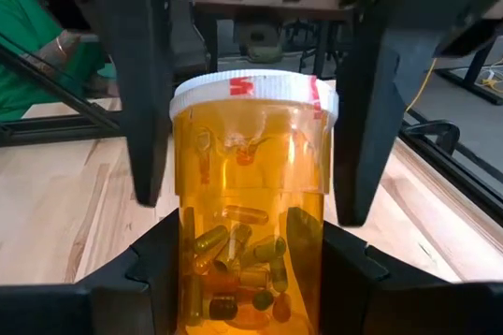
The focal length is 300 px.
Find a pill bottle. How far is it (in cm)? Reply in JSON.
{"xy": [253, 115], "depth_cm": 7.7}
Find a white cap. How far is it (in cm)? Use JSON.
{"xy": [243, 83], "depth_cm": 7.6}
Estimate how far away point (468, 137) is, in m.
2.107
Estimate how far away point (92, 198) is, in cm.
43.2
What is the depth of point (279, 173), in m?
0.076
